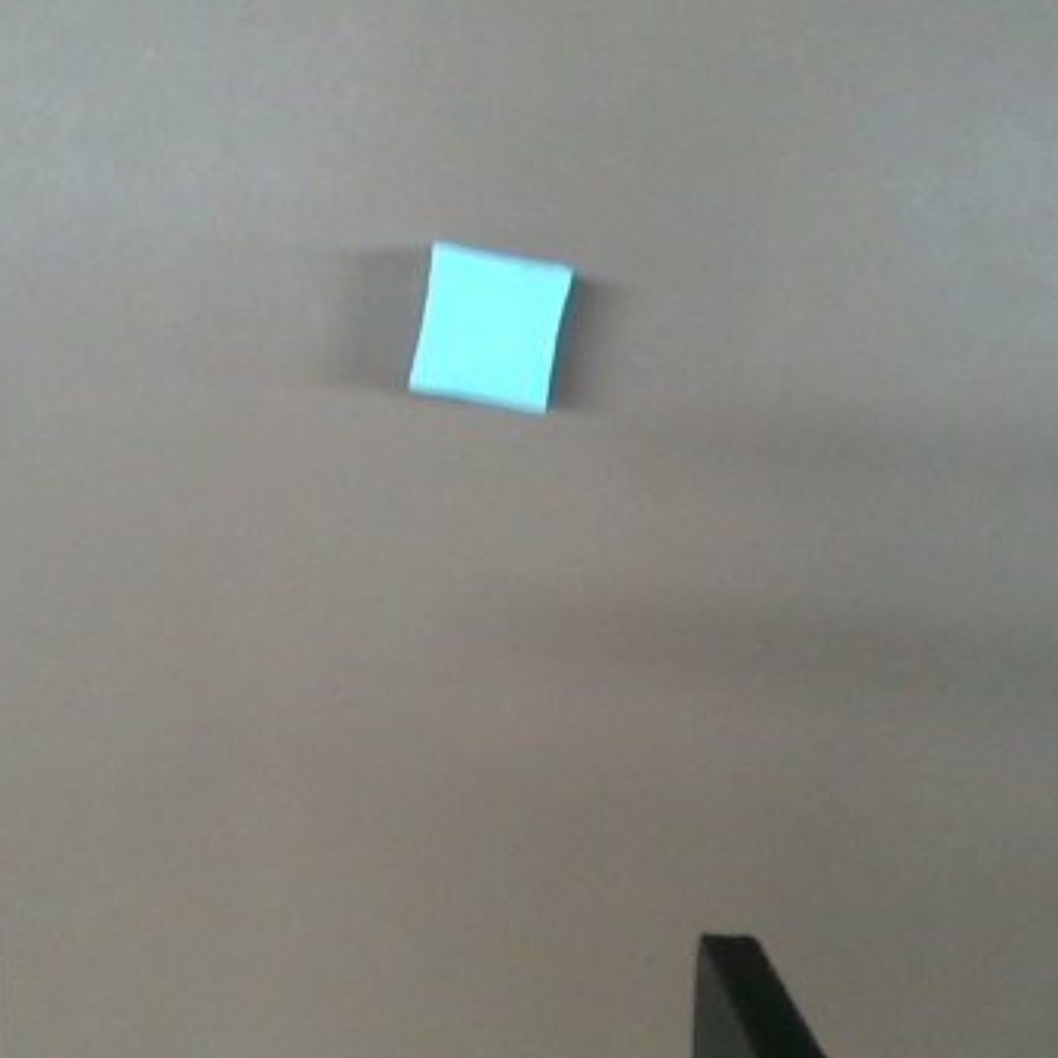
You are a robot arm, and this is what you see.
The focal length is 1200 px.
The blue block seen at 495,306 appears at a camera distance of 19 inches.
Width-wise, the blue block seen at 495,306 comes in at 2 inches.
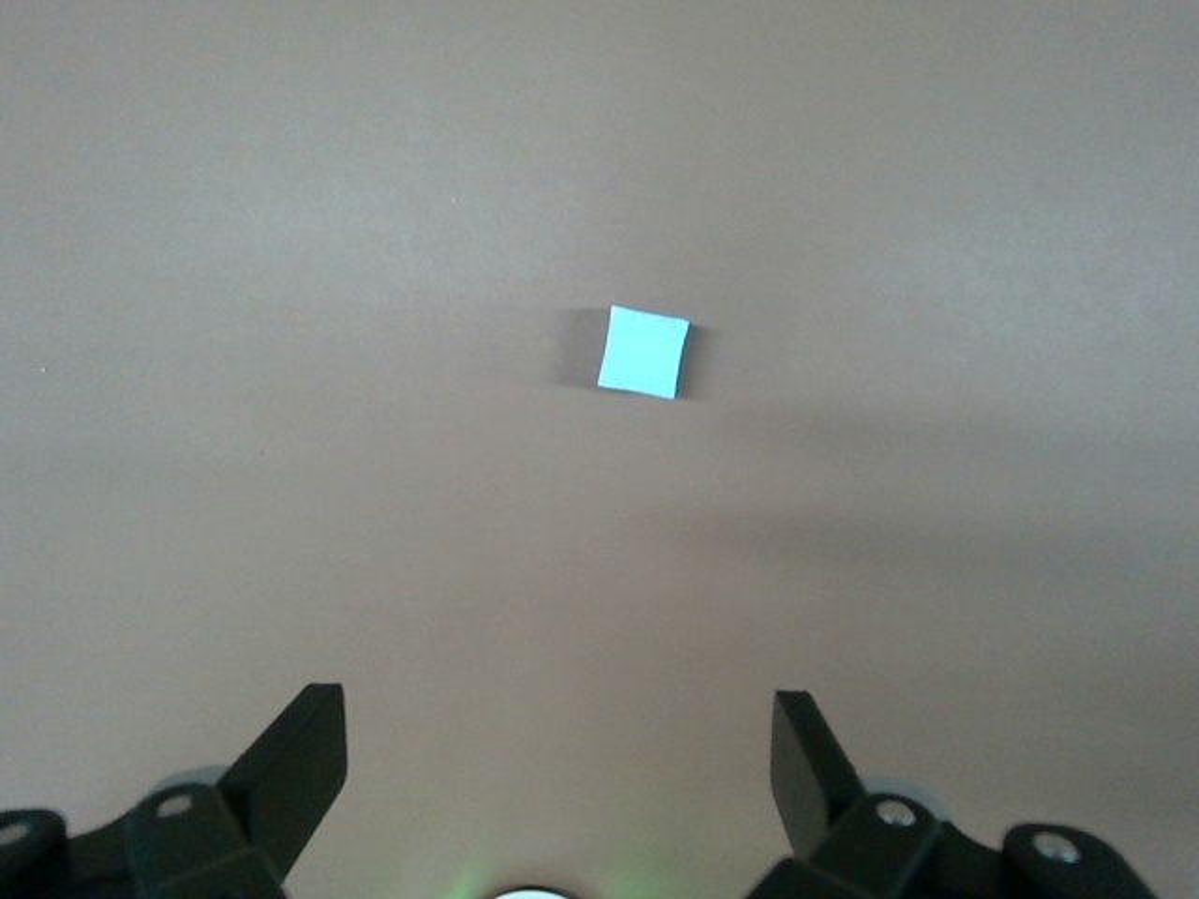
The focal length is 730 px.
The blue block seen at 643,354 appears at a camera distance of 21 inches.
